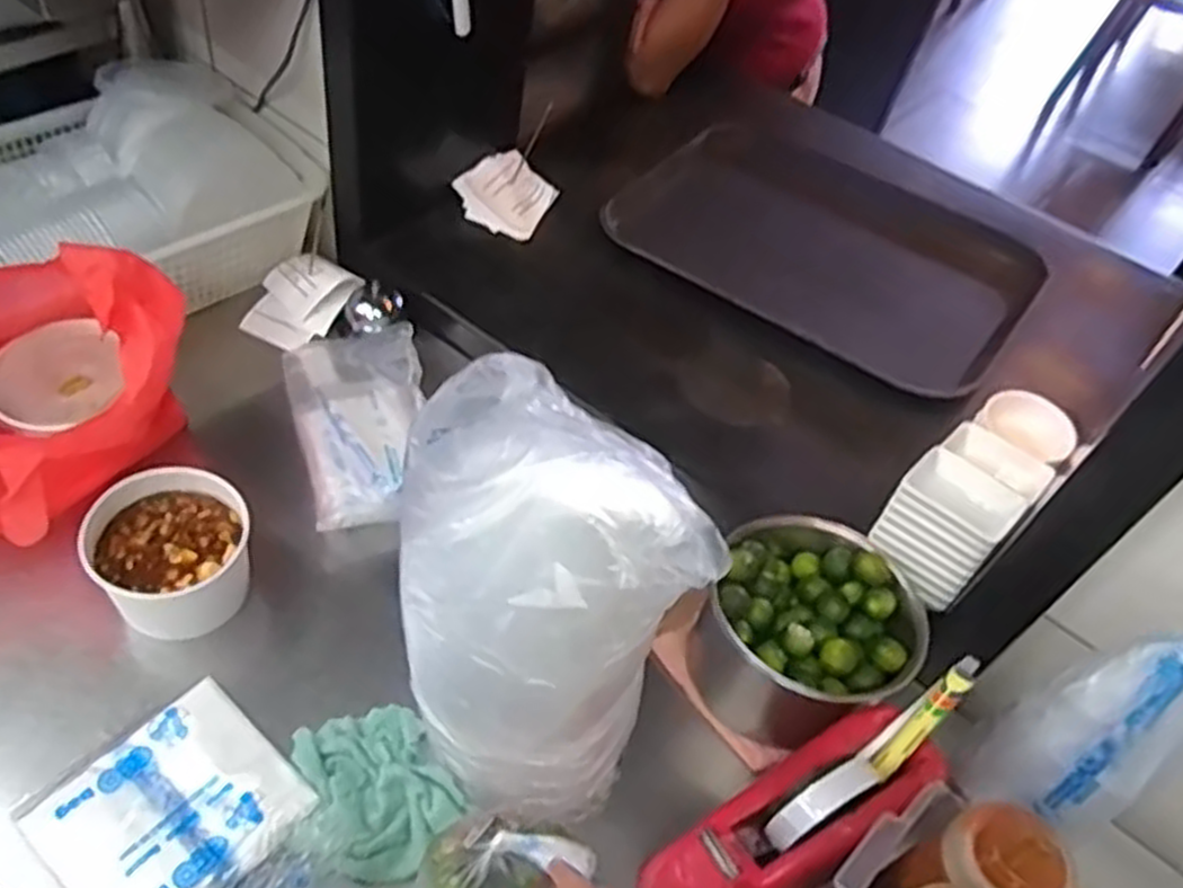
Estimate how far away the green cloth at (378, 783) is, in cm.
63.0
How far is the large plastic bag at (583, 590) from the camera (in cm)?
54.7
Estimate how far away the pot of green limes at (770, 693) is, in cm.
67.8
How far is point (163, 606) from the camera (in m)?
0.671
